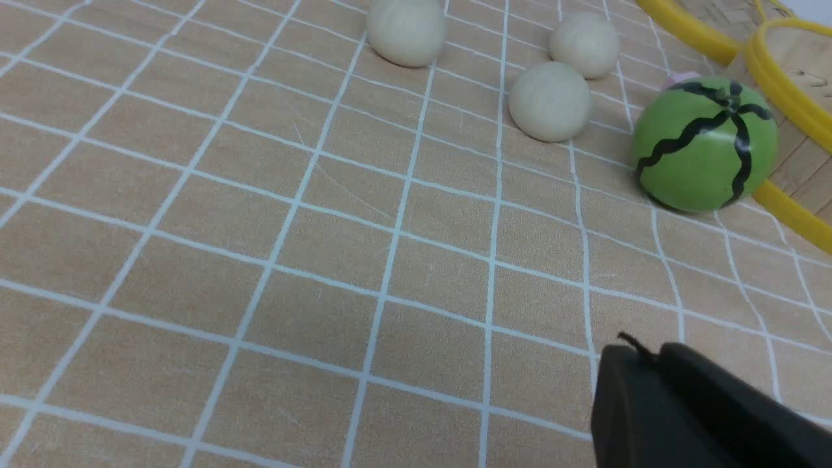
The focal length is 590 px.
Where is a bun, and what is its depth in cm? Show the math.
Pixel: (406, 29)
Edges: (366, 33), (446, 33)
Span in the image = 446 - 366 = 80 px
Actual span ≈ 4.9 cm
Depth = focal length * actual span / span in the image = 590 * 4.9 / 80 = 36.1 cm
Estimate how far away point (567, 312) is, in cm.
27.0
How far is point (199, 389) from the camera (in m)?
0.198
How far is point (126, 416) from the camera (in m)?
0.186
